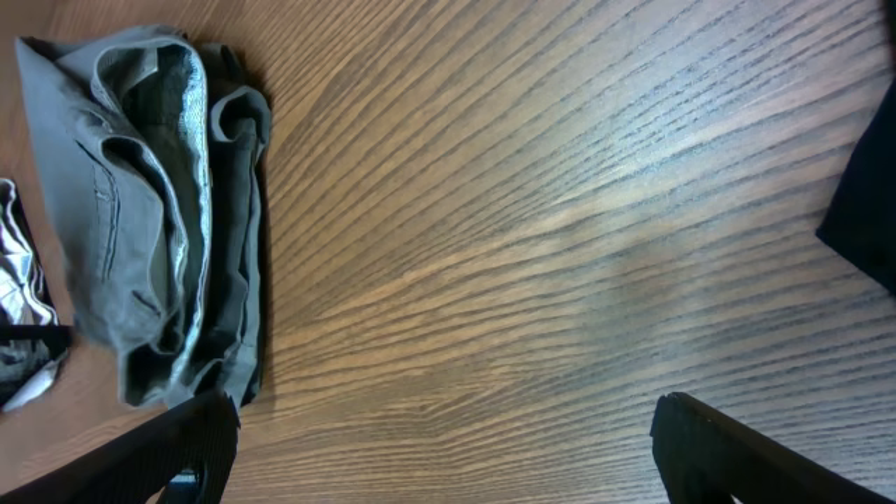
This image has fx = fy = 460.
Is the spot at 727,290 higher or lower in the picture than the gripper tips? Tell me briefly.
In the picture, the spot at 727,290 appears higher than the gripper tips.
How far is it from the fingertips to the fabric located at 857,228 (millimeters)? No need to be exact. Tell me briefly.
roughly 148 millimeters
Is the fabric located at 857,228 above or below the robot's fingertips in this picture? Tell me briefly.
The fabric located at 857,228 appears above the robot's fingertips in the picture.
